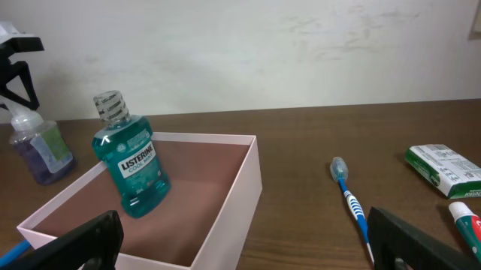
Q: In this image, is the box at pixel <449, 172> less than 9 in from the tips of the fingers? Format: JSON
A: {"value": false}
Q: How far forward along the gripper's axis does the mouthwash bottle at pixel <122, 145> sit relative to the gripper's fingertips? Measure in inches. Format: JSON
A: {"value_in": 7.6}
Q: Is the gripper going to be short of the toothbrush at pixel <338, 165> even after moving 7 in in the direction it points? Format: JSON
A: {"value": true}
